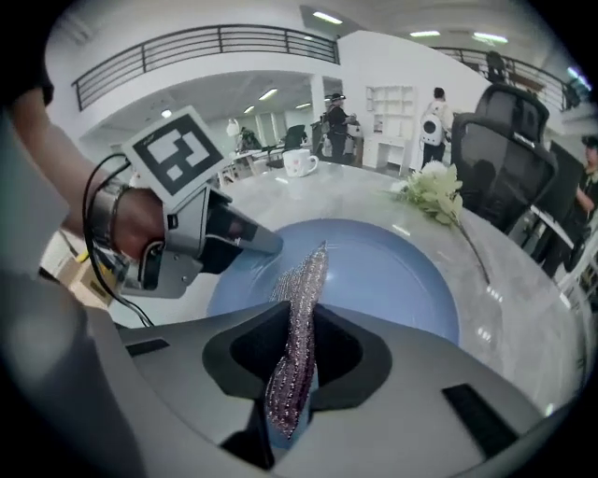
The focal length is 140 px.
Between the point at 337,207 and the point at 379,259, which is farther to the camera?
the point at 337,207

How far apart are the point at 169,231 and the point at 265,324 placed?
9.6cm

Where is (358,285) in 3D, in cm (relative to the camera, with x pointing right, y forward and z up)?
(7.2, 16.2, -6.3)

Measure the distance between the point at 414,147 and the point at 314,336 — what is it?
3784mm

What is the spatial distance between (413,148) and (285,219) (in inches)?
143.46

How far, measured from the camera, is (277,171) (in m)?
0.617

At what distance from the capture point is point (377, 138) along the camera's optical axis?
265.0 cm

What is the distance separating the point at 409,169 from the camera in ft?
8.416

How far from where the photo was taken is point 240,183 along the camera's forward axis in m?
0.551

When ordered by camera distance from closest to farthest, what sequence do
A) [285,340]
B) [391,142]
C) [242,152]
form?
1. [285,340]
2. [242,152]
3. [391,142]

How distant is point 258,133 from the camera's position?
145.99 inches

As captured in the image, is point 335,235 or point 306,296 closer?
point 306,296

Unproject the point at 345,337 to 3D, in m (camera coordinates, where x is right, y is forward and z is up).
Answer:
(0.023, 0.062, -0.054)

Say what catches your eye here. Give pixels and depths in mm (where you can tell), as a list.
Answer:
- black office chair [500, 140]
- sparkly silver-purple scrubber [299, 316]: 94 mm

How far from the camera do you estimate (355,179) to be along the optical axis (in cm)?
44.4

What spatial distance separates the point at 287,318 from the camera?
0.092 meters

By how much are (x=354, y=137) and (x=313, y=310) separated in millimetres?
3941

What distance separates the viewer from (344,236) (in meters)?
0.213
